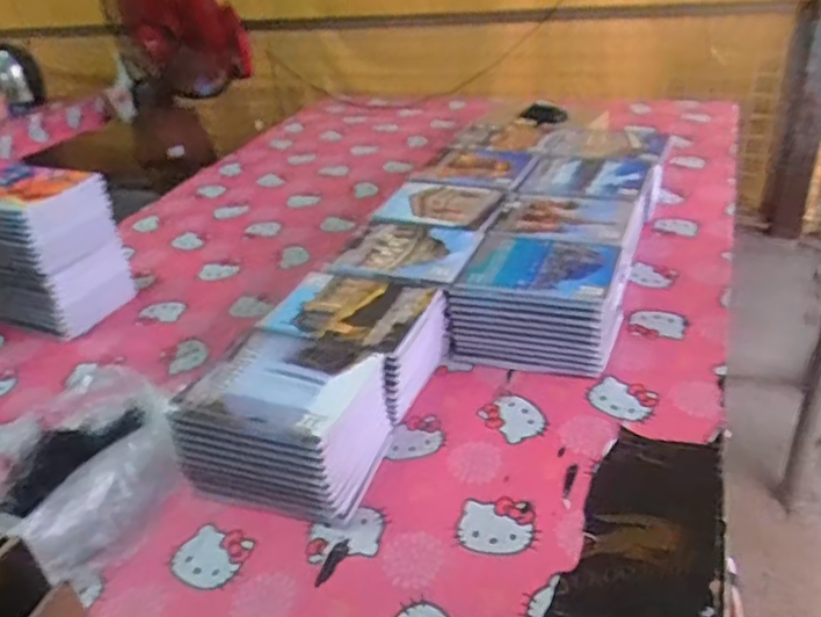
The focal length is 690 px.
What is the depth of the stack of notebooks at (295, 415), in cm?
79.6
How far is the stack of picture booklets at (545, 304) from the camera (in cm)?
94.8
